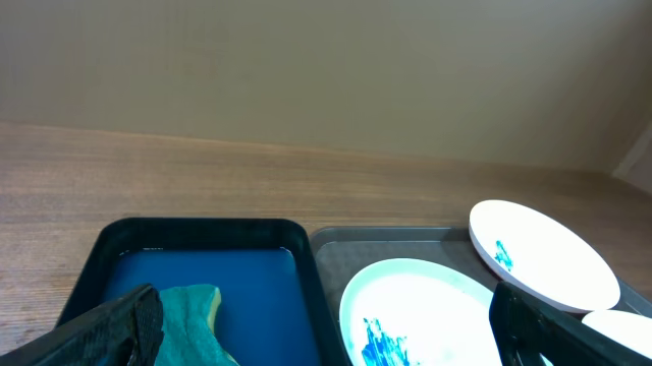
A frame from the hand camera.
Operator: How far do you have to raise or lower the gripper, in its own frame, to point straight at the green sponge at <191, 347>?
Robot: 12.9 cm down
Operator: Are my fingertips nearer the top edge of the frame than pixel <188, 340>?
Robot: yes
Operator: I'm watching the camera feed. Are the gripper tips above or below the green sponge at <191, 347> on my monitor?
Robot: above
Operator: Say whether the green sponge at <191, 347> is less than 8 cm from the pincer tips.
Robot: no
